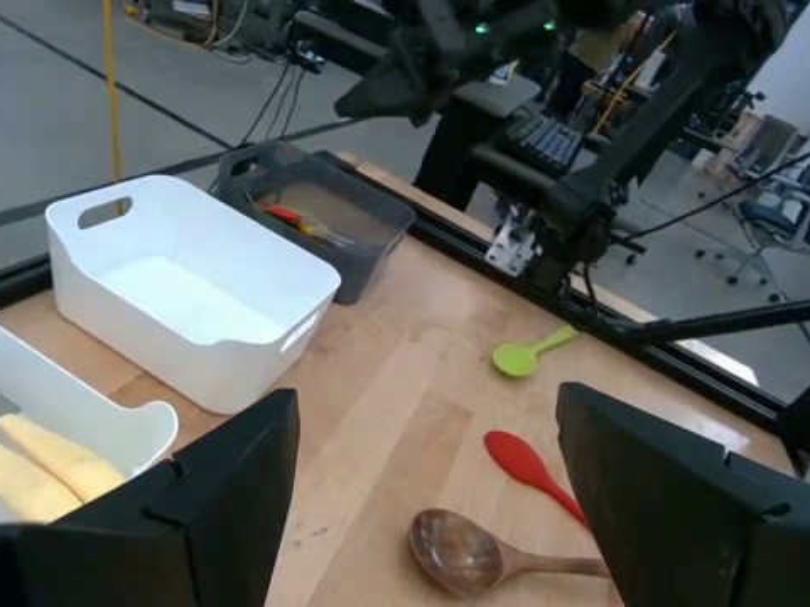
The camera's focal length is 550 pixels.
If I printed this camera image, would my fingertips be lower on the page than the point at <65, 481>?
No.
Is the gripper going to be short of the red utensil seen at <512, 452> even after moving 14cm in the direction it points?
yes
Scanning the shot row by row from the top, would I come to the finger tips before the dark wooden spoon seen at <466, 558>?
Yes.
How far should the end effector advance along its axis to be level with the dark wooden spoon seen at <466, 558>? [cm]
17.6cm from the fingertips.
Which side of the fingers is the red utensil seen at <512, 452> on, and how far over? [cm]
I'd say 11.0cm right.
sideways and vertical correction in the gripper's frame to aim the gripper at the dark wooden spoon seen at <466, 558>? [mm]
Shift 50mm right and 214mm down.
